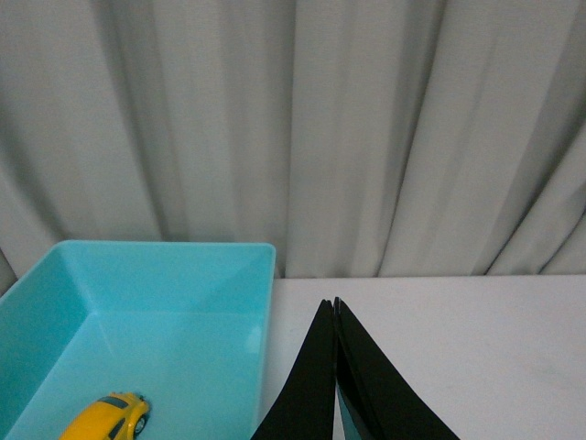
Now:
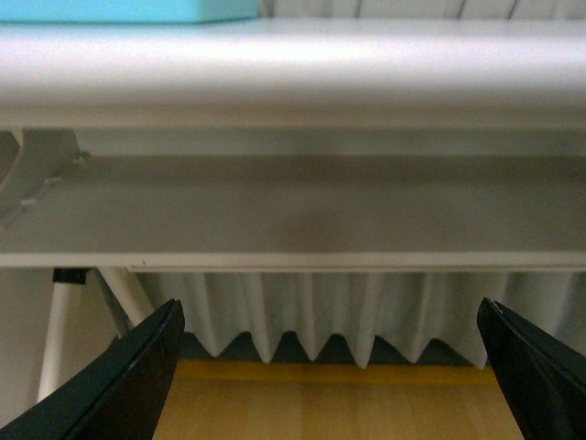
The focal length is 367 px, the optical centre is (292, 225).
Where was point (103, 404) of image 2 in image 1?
on the gripper
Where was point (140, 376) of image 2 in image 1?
on the gripper
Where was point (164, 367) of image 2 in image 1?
on the gripper
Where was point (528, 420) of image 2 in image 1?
on the gripper
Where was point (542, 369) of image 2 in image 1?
on the gripper
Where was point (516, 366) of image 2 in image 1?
on the gripper
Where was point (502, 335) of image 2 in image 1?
on the gripper
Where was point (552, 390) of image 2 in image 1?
on the gripper
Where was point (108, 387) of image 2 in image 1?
on the gripper
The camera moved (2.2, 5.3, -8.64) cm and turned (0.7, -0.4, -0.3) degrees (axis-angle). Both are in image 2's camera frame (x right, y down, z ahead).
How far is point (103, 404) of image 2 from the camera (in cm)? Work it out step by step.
In image 1: it moves with the camera, so can't triangulate
Depth: about 6.5 cm
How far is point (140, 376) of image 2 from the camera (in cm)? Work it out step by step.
In image 1: it moves with the camera, so can't triangulate
Depth: about 7.7 cm
